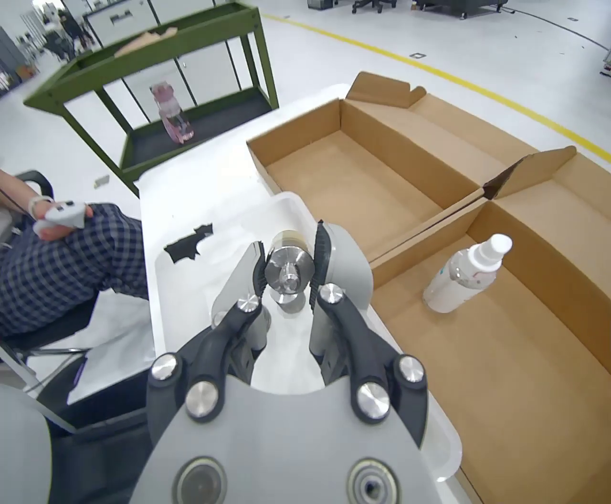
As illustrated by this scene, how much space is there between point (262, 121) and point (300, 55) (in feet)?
8.302

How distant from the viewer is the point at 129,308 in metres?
1.027

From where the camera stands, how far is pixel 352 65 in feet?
6.832

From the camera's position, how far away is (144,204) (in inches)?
19.85

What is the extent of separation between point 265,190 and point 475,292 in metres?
0.366

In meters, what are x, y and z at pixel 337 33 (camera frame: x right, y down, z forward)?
(0.523, -2.556, 2.685)

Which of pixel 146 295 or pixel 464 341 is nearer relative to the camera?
pixel 464 341

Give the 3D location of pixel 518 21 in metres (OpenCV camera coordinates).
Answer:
(2.724, -2.654, 2.313)

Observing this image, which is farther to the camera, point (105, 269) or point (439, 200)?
point (105, 269)

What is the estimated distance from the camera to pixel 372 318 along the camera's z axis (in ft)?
0.638

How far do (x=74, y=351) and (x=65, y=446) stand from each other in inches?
10.98

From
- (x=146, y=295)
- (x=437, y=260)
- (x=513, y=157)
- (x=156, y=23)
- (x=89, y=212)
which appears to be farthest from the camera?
(x=156, y=23)

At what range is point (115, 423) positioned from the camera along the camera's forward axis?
0.534 meters

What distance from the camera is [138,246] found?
502mm

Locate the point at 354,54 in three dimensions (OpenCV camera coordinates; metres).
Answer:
(0.609, -1.896, 2.228)

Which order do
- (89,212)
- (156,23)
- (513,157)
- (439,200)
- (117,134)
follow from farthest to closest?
1. (117,134)
2. (156,23)
3. (89,212)
4. (513,157)
5. (439,200)

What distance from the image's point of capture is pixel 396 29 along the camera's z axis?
2516 millimetres

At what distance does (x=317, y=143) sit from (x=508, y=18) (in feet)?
13.560

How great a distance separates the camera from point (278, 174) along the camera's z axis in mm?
459

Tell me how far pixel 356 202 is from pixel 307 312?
0.198 m

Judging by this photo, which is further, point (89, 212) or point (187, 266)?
point (89, 212)

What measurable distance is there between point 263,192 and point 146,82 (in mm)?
1784

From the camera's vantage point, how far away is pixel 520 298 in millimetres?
254
